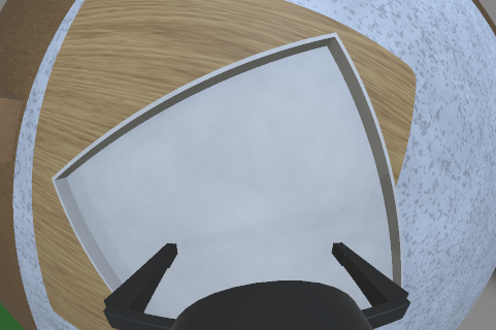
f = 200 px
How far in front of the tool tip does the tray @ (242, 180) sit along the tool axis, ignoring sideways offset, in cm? 0.7 centimeters
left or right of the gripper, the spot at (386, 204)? Right
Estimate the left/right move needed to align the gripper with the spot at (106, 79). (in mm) 114 millimeters left
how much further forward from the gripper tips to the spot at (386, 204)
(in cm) 0.6 centimeters
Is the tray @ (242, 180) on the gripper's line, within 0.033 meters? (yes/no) No
